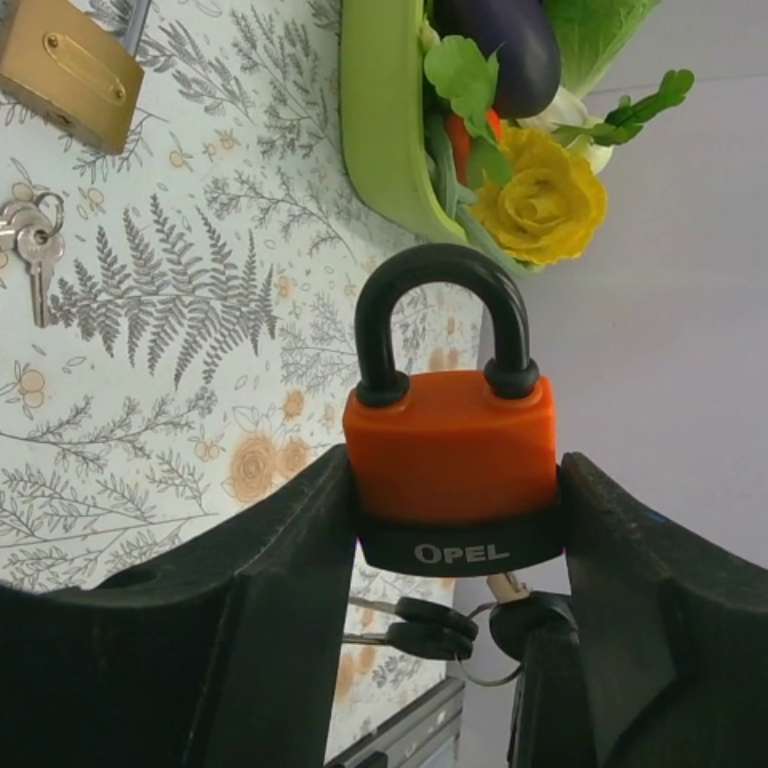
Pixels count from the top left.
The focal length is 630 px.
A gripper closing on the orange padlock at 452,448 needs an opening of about 0.041 meters.
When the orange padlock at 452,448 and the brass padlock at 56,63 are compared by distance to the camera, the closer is the orange padlock.
